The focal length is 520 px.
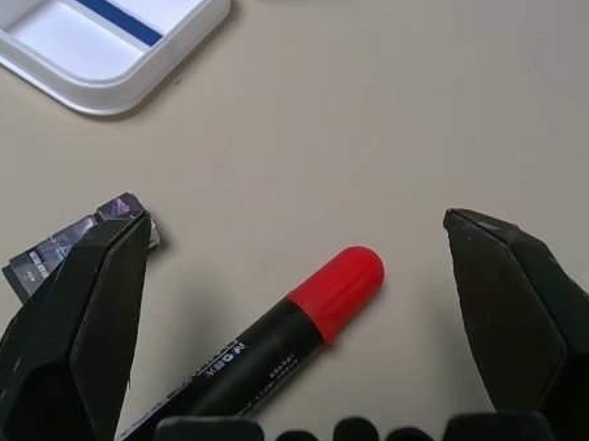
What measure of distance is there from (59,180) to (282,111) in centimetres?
8.3

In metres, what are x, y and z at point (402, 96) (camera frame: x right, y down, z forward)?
(0.042, -0.049, 0.204)

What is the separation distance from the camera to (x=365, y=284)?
0.162 m

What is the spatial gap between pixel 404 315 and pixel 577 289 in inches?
3.21

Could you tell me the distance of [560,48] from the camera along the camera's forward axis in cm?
23.1

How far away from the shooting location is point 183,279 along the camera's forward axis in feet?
0.529

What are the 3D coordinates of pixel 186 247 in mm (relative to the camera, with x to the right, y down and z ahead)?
(-35, 9, 166)

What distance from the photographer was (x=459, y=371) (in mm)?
163

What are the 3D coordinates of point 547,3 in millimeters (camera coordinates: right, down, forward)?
(119, -102, 243)

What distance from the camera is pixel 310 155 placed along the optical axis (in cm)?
18.5

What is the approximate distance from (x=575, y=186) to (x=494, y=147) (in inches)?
1.30

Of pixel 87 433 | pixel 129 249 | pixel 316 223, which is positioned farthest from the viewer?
pixel 316 223

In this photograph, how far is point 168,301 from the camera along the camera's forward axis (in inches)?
6.19

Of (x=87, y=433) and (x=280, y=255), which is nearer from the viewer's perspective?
(x=87, y=433)

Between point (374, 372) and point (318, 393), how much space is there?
18 millimetres

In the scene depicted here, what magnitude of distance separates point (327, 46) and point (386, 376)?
0.425 feet

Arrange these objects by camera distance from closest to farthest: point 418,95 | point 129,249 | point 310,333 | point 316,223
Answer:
point 129,249 < point 310,333 < point 316,223 < point 418,95

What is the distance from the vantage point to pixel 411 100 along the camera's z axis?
0.204m

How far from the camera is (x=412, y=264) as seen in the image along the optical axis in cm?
17.5

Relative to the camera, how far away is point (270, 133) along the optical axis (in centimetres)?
18.7

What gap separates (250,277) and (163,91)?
81 millimetres

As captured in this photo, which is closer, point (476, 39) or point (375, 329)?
point (375, 329)

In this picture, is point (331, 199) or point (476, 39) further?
point (476, 39)
